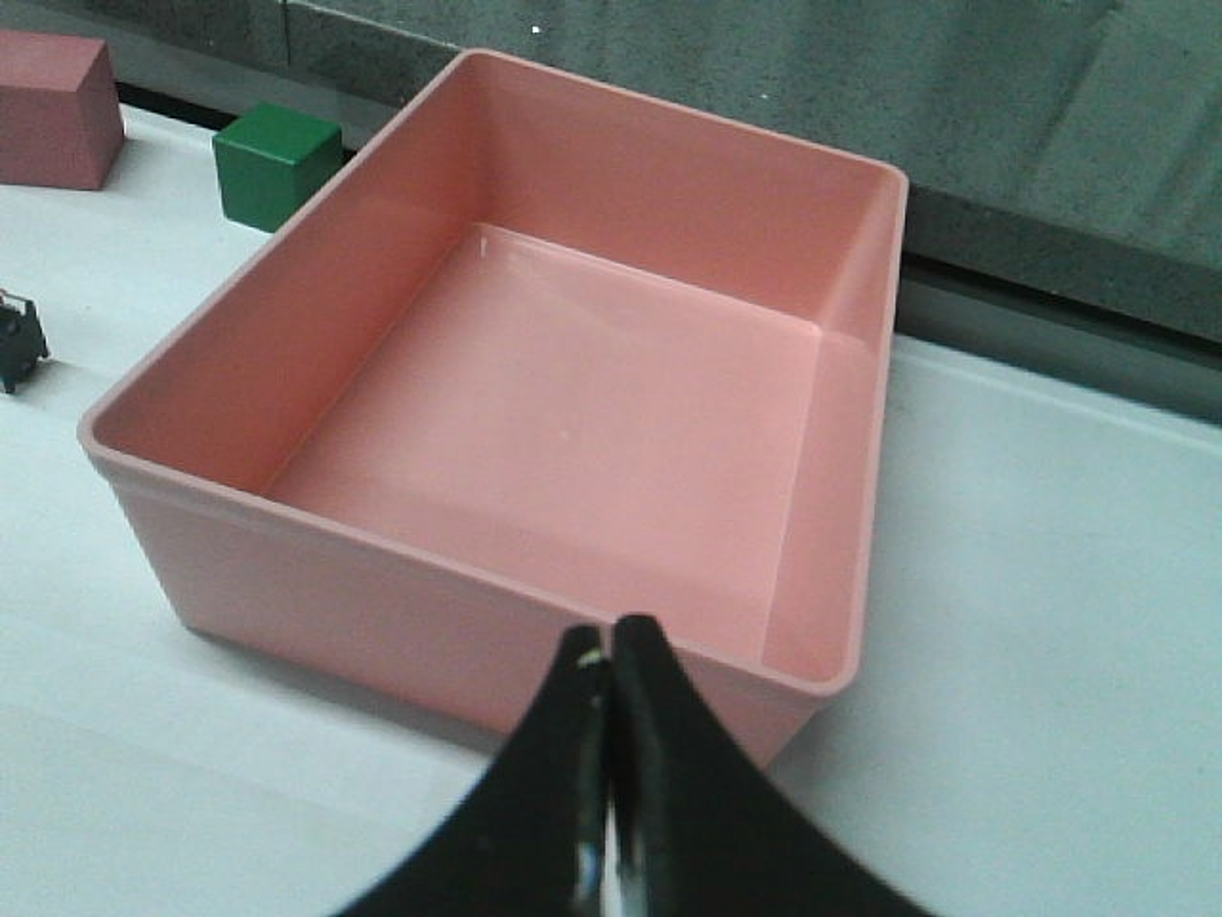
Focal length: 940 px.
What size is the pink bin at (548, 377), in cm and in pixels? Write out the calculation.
Actual size ≈ 23.8 cm
Edge pixels: (202, 308), (872, 498)
Size in the image = √((872 - 202)² + (498 - 308)²) = 696 px
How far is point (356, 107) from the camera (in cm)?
54.5
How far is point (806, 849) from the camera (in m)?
0.07
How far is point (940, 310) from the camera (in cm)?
54.4
